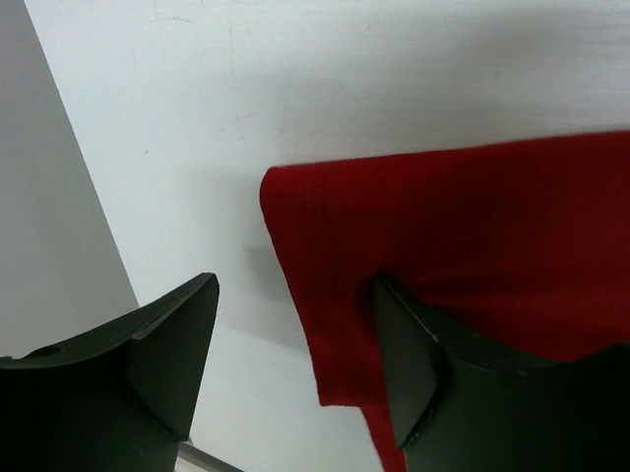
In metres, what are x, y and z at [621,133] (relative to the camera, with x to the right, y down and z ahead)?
(0.077, -0.026, 0.094)

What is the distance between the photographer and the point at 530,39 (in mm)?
93

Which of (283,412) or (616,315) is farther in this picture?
(283,412)

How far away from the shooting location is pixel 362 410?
0.191 metres

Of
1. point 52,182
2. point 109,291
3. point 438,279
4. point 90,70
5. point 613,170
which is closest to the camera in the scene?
point 613,170

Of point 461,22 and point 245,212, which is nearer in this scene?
point 461,22

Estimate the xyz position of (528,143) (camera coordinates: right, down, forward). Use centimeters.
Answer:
(6.0, -2.6, 10.4)

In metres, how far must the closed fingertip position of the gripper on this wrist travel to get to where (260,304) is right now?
0.049

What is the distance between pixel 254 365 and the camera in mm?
223

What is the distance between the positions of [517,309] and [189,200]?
138mm

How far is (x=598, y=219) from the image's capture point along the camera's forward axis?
0.103m

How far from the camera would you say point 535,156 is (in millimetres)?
103

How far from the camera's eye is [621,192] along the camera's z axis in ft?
0.322

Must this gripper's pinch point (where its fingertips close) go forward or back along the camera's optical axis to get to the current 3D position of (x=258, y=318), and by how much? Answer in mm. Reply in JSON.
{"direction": "forward", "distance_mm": 49}

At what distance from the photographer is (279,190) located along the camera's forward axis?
0.141 meters

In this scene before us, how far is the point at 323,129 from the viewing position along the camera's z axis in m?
0.129

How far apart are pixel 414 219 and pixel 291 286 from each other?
0.060 m

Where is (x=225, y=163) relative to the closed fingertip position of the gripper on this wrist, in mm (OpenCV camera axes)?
(-28, -47, 6)

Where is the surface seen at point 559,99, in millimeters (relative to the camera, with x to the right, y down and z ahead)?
(64, -36, 97)

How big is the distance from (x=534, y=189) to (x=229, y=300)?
0.148 m

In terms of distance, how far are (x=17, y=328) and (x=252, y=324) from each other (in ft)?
0.554

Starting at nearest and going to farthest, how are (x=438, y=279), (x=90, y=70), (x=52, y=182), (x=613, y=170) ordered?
(x=613, y=170) → (x=438, y=279) → (x=90, y=70) → (x=52, y=182)

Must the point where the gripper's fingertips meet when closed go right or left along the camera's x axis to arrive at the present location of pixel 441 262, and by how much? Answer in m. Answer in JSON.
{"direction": "right", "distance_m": 0.050}

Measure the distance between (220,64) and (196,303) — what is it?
82 mm

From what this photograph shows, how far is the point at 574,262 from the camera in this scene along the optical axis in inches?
4.38

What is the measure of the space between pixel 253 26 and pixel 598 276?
0.423 ft

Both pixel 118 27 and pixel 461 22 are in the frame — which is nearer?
pixel 461 22
